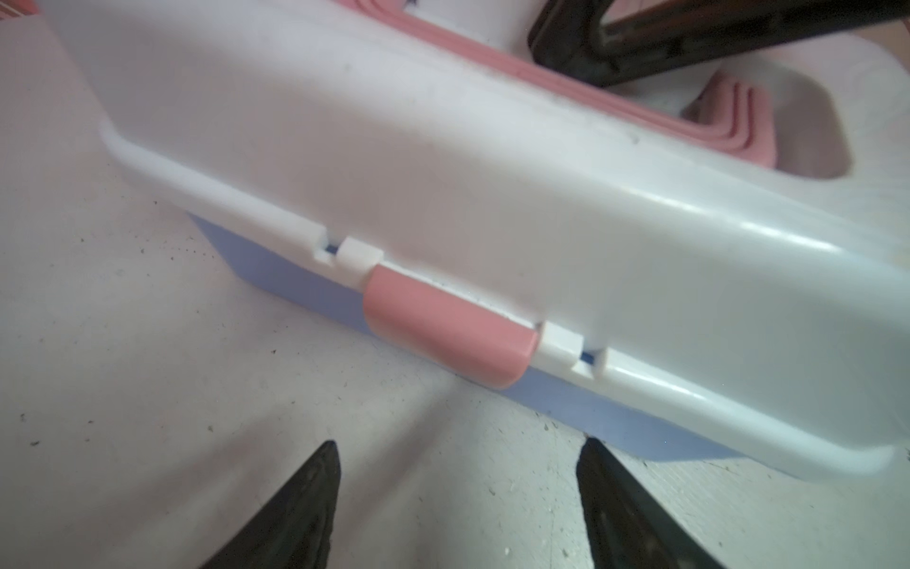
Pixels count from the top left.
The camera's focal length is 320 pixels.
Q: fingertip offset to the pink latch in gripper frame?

0.2 cm left / 3.9 cm up / 0.6 cm forward

